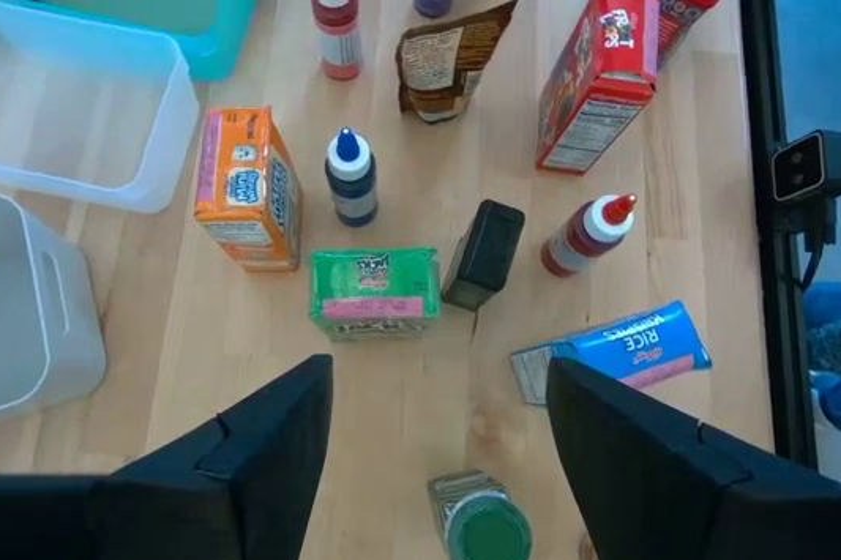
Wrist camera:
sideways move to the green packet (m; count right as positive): -0.020
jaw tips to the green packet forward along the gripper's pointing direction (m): 0.161
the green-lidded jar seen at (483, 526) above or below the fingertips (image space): below
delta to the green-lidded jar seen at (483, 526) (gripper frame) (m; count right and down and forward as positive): 0.038, 0.152, 0.112
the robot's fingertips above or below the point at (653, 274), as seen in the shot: below
